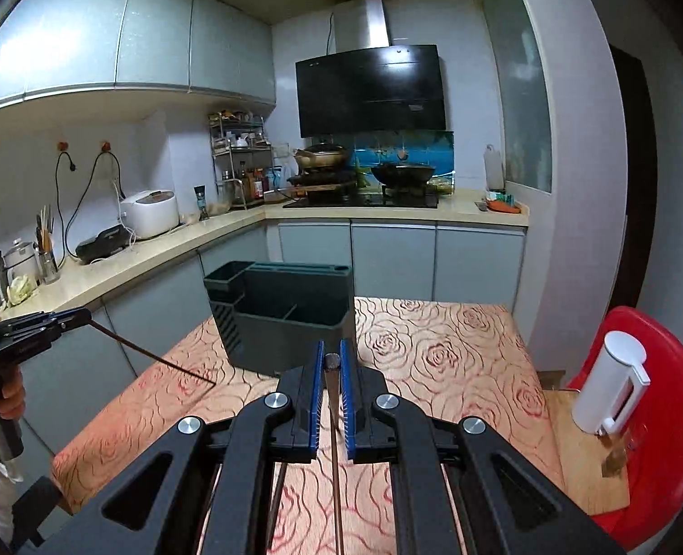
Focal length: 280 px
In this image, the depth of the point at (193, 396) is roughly 35.9 cm.
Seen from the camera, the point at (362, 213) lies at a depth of 114.7 cm.
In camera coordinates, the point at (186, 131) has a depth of 116.0 cm.
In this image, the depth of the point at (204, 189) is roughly 124.6 cm.
